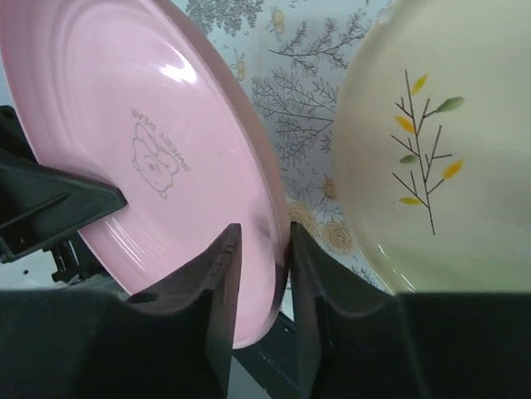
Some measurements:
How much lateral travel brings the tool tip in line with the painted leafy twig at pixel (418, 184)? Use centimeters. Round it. right 9 cm
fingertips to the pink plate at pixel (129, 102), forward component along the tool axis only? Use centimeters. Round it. approx. 6 cm
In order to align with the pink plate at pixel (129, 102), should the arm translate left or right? left
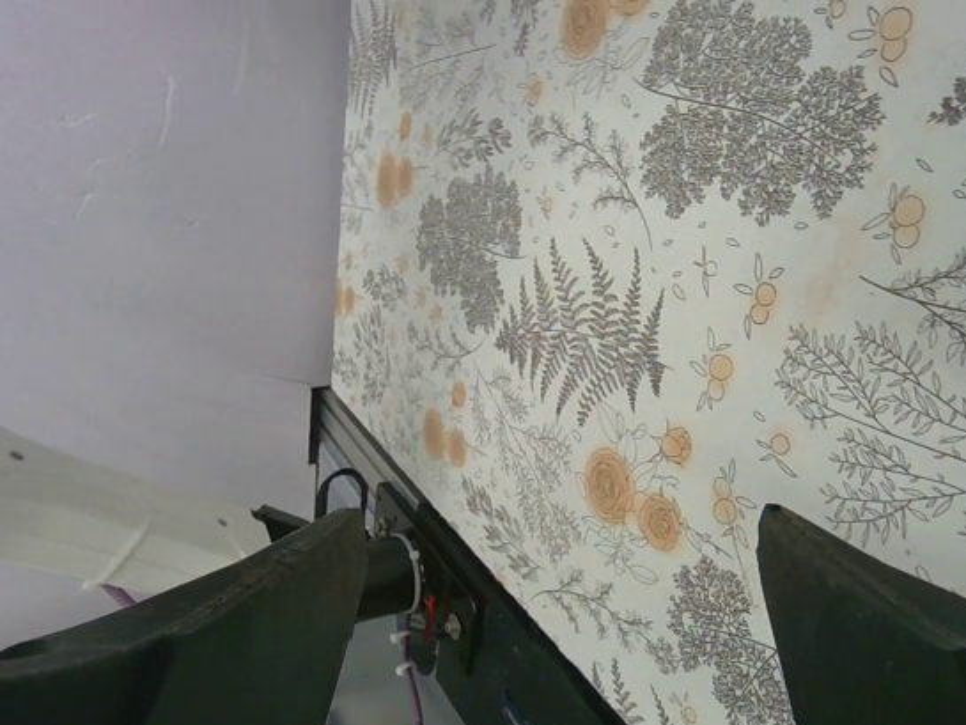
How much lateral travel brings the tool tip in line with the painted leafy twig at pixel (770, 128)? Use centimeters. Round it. right 8 cm
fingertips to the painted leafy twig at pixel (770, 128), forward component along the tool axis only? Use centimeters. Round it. approx. 18 cm
